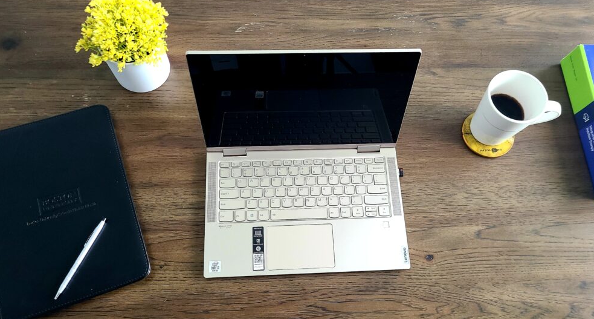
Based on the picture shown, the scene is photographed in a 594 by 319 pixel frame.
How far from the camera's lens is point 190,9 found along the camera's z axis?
93cm

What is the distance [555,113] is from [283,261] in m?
0.55

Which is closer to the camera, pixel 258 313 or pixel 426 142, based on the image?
pixel 258 313

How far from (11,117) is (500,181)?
0.98m

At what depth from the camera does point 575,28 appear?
0.92 metres

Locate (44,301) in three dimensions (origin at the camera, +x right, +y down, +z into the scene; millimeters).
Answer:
(-407, 228, 638)

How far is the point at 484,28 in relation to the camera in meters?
0.93

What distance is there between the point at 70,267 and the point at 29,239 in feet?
0.29

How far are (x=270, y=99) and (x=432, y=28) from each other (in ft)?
1.55

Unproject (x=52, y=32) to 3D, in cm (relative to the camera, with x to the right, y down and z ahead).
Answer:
(-55, -28, 89)

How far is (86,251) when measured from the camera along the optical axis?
668 millimetres

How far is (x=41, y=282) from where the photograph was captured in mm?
647

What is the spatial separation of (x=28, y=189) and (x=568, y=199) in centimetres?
100

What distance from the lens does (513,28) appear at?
93 cm

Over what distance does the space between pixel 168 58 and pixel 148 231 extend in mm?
386

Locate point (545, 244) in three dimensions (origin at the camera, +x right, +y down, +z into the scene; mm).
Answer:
(456, 155, 726)

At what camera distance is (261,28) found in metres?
0.91

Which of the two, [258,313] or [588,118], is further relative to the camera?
[588,118]

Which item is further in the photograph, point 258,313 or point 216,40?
point 216,40

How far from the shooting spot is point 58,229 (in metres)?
0.68

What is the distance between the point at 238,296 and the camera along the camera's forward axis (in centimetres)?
68
